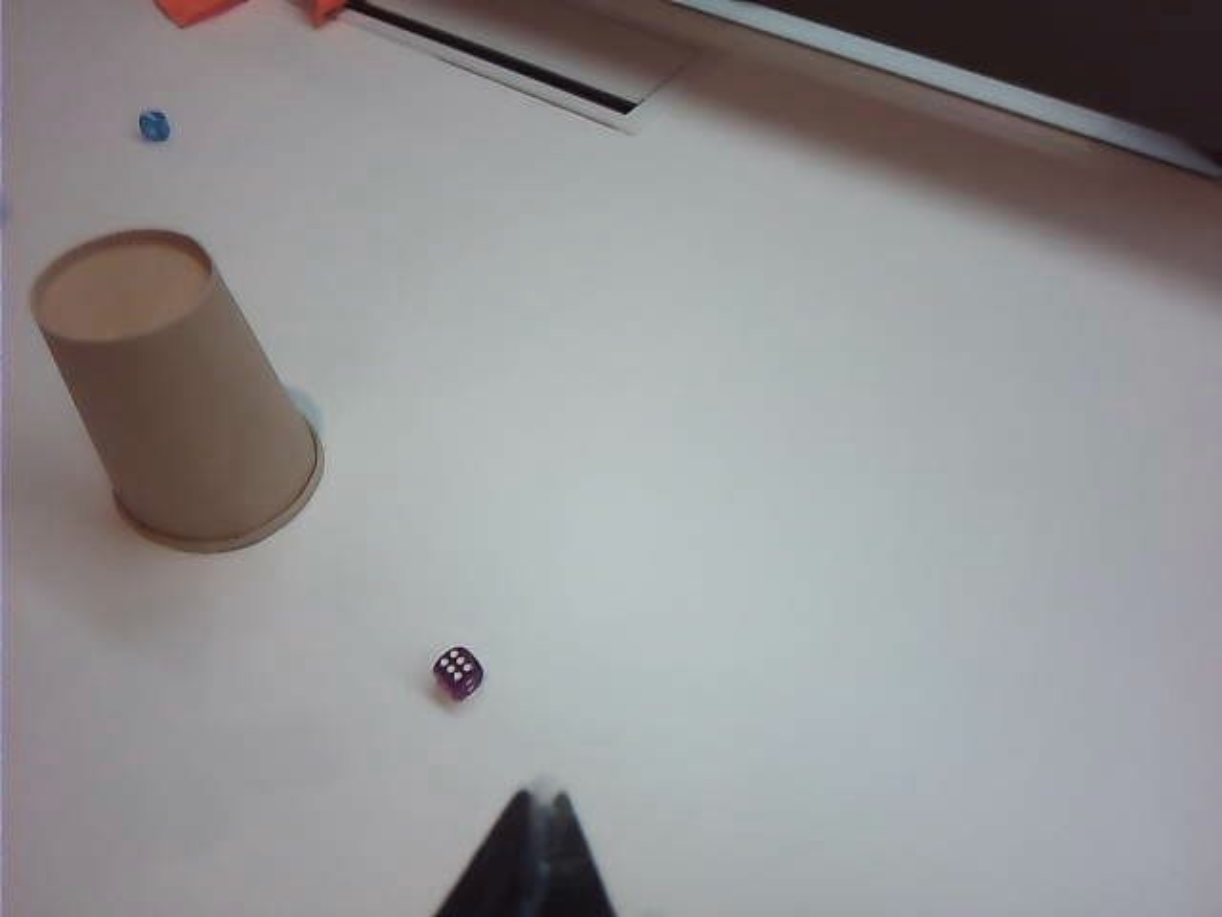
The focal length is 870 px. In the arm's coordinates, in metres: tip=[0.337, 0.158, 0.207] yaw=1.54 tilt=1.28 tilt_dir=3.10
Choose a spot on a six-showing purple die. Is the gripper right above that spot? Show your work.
Six-showing purple die: at (461, 673)
Spot straight below the gripper: below the image
Error right in the image ≈ -0.037 m
Error up in the image ≈ 0.096 m
Image right, in the arm's axes = (cos(yaw), sin(yaw)) = (cos(1.54), sin(1.54)) = (0.031, 1.000)
Image up, in the arm's axes = (-sin(yaw), cos(yaw)) = (-1.000, 0.031)
Move = error right × image right + error up × image up = -0.037 × (0.031, 1.000) + 0.096 × (-1.000, 0.031) = (-0.097, -0.034) m
New position = tip + move = (0.337, 0.158) + (-0.097, -0.034) = (0.240, 0.124) m
Length of the move = √((-0.097)² + (-0.034)²) = 0.103 m
Lined up (within 0.02 m)? 0.103 ≥ 0.02, so no
